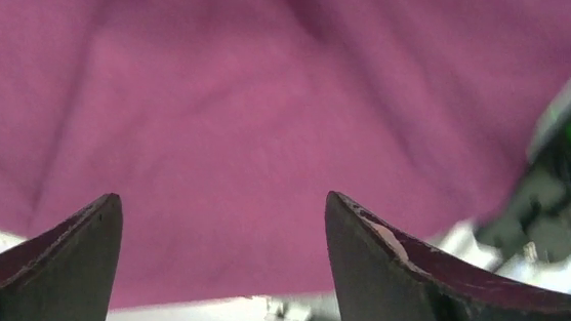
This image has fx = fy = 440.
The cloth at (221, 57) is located 141 millimetres from the end effector's fingertips.
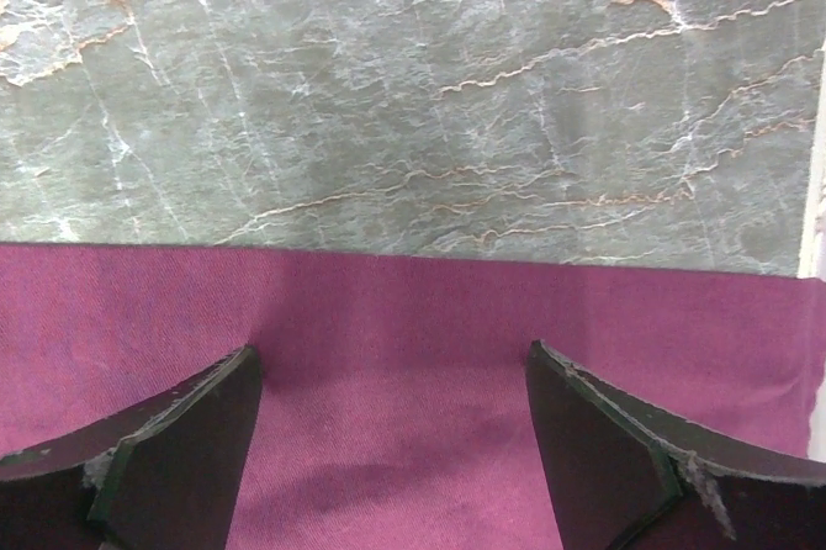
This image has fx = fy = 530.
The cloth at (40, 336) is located 97 millimetres from the end effector's fingertips.
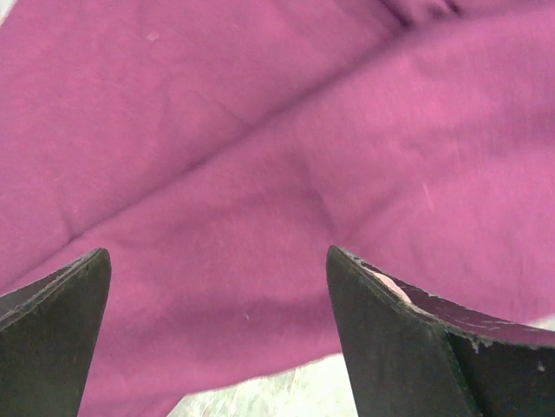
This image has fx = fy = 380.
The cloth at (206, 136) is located 138 millimetres from the end effector's fingertips.
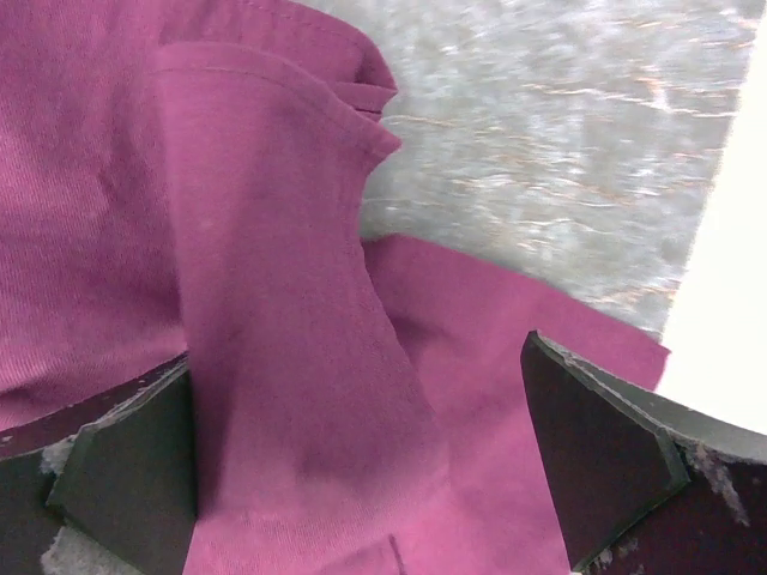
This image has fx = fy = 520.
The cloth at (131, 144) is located 113 millimetres from the end effector's fingertips.
